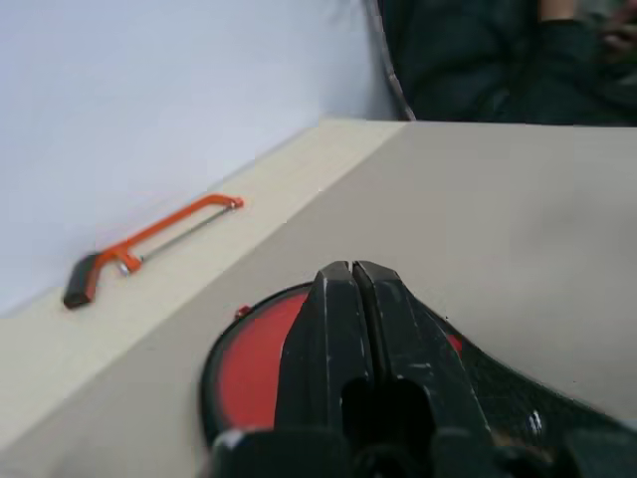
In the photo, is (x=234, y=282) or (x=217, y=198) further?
(x=217, y=198)

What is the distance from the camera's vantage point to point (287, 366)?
0.07 meters

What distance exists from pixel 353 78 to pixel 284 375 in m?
0.89

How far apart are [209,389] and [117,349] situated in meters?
0.16

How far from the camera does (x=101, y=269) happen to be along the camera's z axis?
20.07 inches

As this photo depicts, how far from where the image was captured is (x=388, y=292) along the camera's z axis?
7.6cm

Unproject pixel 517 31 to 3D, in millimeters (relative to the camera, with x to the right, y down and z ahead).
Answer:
(403, -423, 806)

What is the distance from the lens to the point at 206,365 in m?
0.30

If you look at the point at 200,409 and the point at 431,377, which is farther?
the point at 200,409

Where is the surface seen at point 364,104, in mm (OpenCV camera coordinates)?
(104, -310, 920)

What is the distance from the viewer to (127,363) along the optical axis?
36.2 centimetres

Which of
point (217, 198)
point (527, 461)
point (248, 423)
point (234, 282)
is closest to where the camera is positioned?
point (527, 461)

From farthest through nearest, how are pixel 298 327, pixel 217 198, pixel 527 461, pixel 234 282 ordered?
1. pixel 217 198
2. pixel 234 282
3. pixel 298 327
4. pixel 527 461

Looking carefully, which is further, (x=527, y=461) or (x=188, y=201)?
(x=188, y=201)

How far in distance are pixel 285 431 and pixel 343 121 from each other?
29.79 inches

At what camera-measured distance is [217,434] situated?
0.24 m

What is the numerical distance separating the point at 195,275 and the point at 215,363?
0.18m

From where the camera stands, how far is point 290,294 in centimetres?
32.6

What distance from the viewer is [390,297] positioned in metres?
0.07

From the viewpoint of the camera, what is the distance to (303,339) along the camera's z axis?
0.07 metres

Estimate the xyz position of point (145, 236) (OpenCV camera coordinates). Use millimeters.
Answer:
(-245, -2, 557)

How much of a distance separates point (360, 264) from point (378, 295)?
20 mm

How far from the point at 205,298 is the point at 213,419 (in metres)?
0.18
